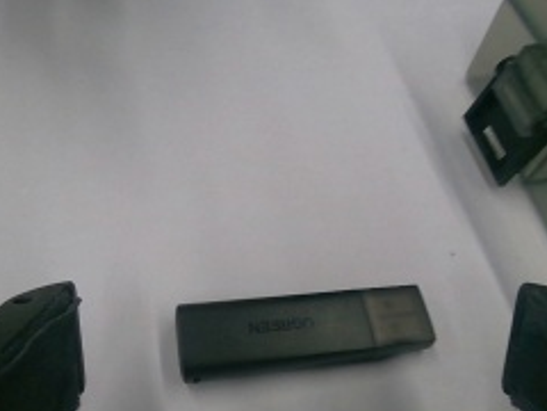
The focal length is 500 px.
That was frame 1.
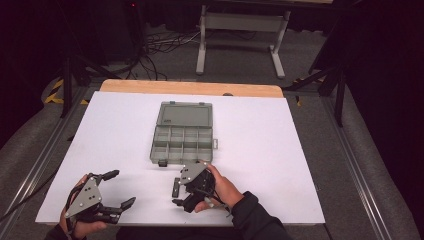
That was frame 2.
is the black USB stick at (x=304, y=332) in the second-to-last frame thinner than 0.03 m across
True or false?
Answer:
true
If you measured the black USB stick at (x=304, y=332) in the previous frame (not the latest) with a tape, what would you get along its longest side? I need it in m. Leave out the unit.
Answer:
0.060
